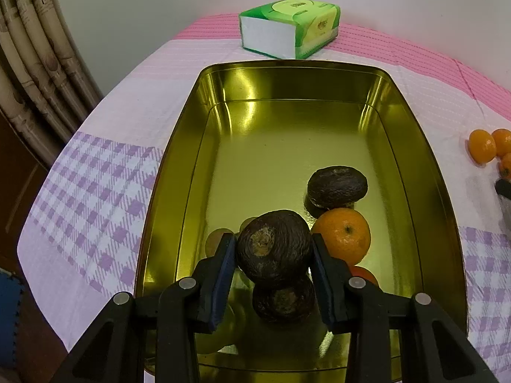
[request] What gripper opening do I need for the dark round fruit at column 273, row 251, in cm?
[reply] About 3.7 cm.
[request] The larger orange at column 343, row 227 or the dark round fruit at column 273, row 251, which one's closer?
[reply] The dark round fruit.
[request] How far is the dark round fruit at column 273, row 251 located from the larger orange at column 343, row 227, in cm?
[reply] About 4.7 cm.
